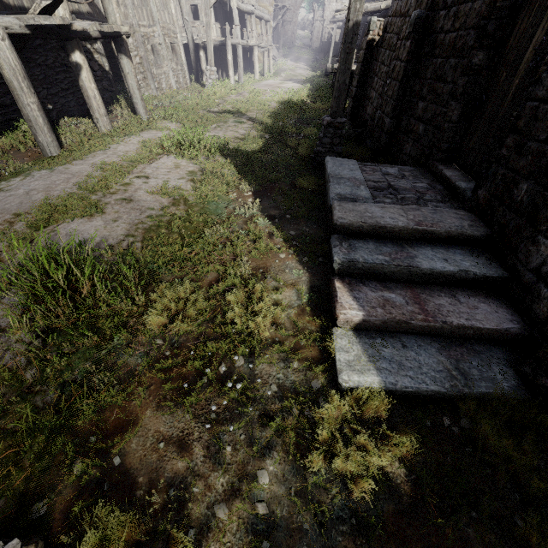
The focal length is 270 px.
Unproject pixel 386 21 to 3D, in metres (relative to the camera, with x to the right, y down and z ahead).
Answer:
(3.99, -8.94, 9.71)

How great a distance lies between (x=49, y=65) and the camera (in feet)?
29.8

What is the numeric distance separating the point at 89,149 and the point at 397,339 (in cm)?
838

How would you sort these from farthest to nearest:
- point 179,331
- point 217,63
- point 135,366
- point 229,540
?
point 217,63 > point 179,331 > point 135,366 > point 229,540

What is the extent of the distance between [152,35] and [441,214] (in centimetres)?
1766

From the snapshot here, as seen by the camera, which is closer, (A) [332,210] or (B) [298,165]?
(A) [332,210]

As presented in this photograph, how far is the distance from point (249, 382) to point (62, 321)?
86.5 inches

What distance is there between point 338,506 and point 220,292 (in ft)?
8.73

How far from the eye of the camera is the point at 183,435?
2555 millimetres

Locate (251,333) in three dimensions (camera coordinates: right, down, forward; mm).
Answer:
(-283, 741, 3414)

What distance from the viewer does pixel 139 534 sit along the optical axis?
1980 millimetres

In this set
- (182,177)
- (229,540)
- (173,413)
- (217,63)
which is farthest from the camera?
(217,63)

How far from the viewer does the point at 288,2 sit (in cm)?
5219

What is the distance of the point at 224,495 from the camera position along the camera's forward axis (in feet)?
7.39

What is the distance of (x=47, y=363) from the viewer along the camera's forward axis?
275 centimetres

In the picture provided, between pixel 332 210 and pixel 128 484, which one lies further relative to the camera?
pixel 332 210

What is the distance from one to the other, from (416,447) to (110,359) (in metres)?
3.27

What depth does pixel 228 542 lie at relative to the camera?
2.05 m

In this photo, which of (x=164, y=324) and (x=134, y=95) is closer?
(x=164, y=324)

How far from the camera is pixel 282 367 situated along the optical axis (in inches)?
122

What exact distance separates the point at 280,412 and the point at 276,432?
0.63 feet

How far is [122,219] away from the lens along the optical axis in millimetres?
4676

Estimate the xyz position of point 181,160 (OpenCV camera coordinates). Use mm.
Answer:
(-2375, -2900, 7004)
